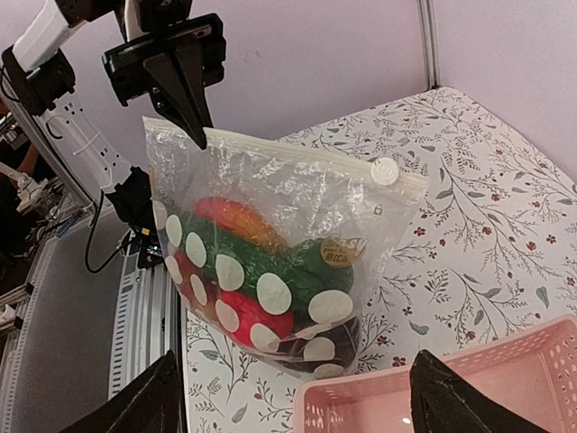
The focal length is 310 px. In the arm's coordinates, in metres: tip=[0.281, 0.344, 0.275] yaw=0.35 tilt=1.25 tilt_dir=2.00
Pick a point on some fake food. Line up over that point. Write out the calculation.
Fake food: pixel (243, 293)
Spot straight below the gripper: (357, 431)
Error right in the picture ≈ -0.057 m
Error up in the picture ≈ 0.088 m
Picture right, in the arm's axes = (cos(yaw), sin(yaw)) = (cos(0.35), sin(0.35)) = (0.939, 0.343)
Picture up, in the arm's axes = (-sin(yaw), cos(yaw)) = (-0.343, 0.939)
Move = error right × picture right + error up × picture up = -0.057 × (0.939, 0.343) + 0.088 × (-0.343, 0.939) = (-0.084, 0.063) m
Target = tip + move = (0.281, 0.344) + (-0.084, 0.063) = (0.197, 0.407) m
Distance to move = √((-0.084)² + 0.063²) = 0.105 m
Lined up already (within 0.02 m)? 0.105 ≥ 0.02, so no
